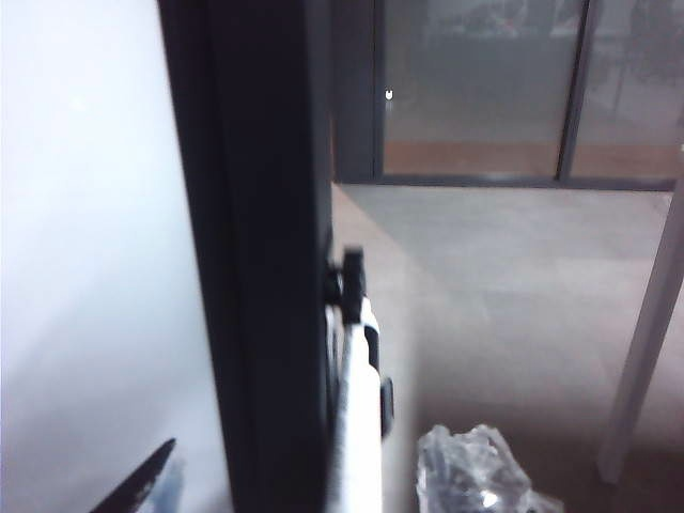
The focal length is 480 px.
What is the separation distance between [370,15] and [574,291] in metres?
1.747

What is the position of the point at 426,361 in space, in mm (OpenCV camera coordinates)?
(243, 329, 1498)

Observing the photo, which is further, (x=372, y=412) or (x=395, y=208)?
(x=395, y=208)

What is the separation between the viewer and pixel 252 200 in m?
0.120

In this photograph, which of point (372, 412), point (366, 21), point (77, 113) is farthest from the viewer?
point (366, 21)

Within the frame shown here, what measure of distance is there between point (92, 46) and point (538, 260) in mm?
2149

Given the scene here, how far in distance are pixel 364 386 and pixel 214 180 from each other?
8.8 centimetres

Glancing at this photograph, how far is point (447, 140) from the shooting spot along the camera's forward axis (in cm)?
284.3

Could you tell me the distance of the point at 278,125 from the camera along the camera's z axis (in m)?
0.114

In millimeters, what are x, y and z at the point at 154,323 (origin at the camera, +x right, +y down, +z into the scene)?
(-65, 23, 163)

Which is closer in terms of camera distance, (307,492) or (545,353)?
(307,492)

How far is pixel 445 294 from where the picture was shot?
184.8 centimetres

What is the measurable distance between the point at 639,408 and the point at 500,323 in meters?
0.638

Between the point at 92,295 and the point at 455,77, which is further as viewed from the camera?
the point at 455,77

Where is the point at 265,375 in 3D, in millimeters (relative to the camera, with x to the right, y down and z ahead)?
(-24, 36, 144)

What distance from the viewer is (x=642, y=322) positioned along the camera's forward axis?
96.7 centimetres

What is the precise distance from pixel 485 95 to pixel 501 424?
6.562ft

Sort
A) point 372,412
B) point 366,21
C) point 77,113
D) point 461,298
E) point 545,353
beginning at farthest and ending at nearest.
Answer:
point 366,21
point 461,298
point 545,353
point 372,412
point 77,113

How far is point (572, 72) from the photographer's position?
2622mm

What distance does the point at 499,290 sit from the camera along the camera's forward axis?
6.135 feet

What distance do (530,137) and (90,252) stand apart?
2944 mm

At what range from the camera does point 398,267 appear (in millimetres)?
2029

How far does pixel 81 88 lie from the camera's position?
130 mm
